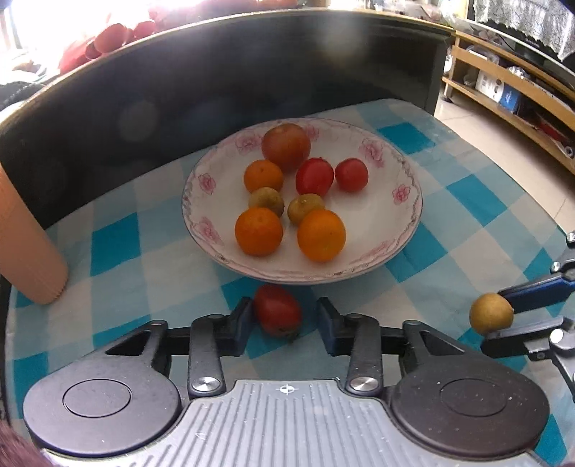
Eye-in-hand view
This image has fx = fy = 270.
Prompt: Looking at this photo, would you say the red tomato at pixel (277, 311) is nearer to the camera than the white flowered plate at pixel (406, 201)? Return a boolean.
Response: True

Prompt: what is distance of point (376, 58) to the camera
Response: 265 millimetres

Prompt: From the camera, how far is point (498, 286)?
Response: 162 millimetres

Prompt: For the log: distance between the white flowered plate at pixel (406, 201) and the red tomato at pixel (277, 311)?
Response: 123 millimetres

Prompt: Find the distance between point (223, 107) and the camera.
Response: 243 millimetres

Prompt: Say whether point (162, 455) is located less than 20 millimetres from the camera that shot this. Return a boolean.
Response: False

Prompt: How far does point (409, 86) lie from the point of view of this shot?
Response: 323 millimetres

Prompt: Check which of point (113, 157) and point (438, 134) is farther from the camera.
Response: Point (438, 134)

